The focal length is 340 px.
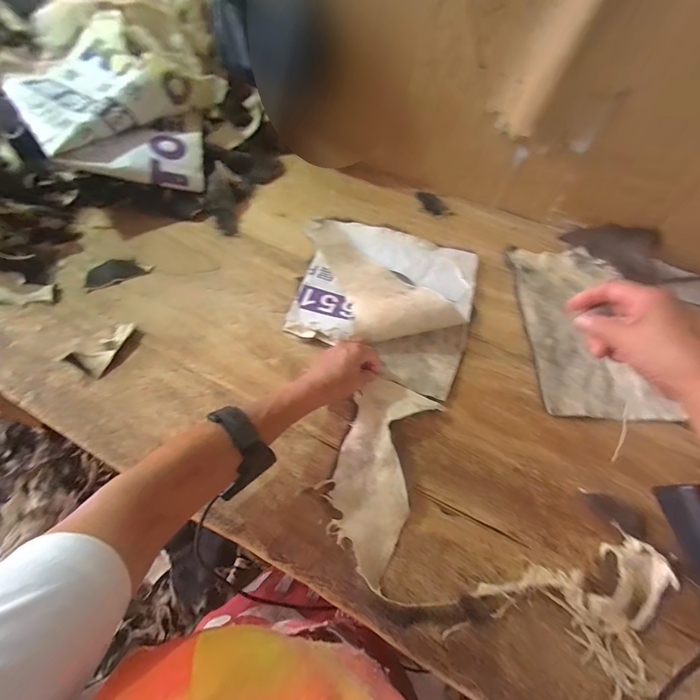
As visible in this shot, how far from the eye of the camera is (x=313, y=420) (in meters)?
0.462

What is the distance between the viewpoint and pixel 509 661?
1.109 ft

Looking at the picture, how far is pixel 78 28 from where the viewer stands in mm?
704

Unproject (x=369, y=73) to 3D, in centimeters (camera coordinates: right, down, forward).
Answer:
(3.8, -54.7, 67.7)

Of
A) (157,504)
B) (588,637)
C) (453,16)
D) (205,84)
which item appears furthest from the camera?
(205,84)

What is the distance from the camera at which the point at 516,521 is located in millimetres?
409

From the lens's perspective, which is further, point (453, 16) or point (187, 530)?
point (187, 530)

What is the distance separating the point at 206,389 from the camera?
486 millimetres

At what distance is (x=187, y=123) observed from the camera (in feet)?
2.451

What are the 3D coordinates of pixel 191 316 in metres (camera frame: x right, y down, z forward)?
(-0.255, -0.054, 0.551)

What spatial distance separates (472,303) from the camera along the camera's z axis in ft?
1.891

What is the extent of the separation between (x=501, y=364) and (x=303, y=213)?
493mm

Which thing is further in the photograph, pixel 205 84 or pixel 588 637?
pixel 205 84

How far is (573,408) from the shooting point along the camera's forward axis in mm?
484

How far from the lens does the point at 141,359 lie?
1.652 feet

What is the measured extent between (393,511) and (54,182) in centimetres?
83.5

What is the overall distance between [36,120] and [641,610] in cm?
111.2

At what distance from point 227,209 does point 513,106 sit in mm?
547

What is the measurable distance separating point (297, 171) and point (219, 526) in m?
0.730

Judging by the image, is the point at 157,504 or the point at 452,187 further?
the point at 452,187

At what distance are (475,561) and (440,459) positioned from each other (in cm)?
11.5

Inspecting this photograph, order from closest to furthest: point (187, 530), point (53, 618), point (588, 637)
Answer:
point (53, 618) < point (588, 637) < point (187, 530)

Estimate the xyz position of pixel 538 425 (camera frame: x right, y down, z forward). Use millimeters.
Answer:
(259, 104, 470)
